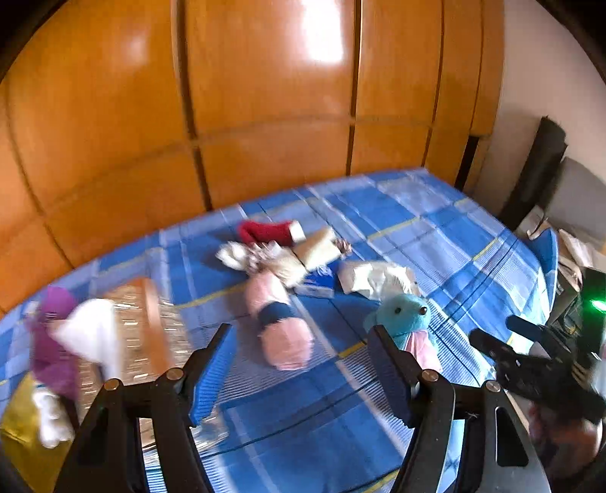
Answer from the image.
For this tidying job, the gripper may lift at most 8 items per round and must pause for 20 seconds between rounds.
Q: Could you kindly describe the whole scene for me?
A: A surface covered in blue and white plaid fabric holds a loose group of soft items and crumpled wrappers, with more shiny and purple material on the left. Black gripper jaws reach in from the bottom, and more dark equipment with a green light is on the right. A glossy wooden panel stands at the back.
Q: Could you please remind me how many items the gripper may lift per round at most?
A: The gripper may lift at most 8 items per round.
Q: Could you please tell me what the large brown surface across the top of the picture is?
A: It is a glossy, wood-toned panel divided by dark lines.
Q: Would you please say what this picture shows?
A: A pair of black gripper jaws is held over a blue plaid cloth scattered with soft items and crumpled wrappers, with a glossy wooden panel behind.
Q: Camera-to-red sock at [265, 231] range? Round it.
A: ~37 cm
